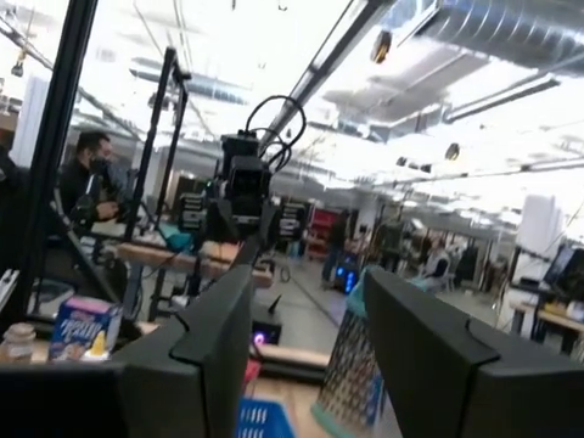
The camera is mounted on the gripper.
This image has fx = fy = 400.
| depth reading for the spot at <145, 43> | 13.6 feet. |
| closer: the spot at <559, 296> or the spot at <331, 198> | The spot at <559, 296>. |
| depth at the spot at <279, 71> | 14.2 feet. |
| lens-to-spot at <400, 185> distance | 17.4 feet. |
| line length the spot at <377, 39> to the spot at <228, 74> | 6.8 feet. |
| the spot at <331, 198> to the spot at <279, 71> straight line | 5.9 feet. |
| distance camera to the spot at <228, 74> | 15.0 feet. |
| dist the spot at <145, 43> to the spot at <400, 185> | 11.6 feet. |
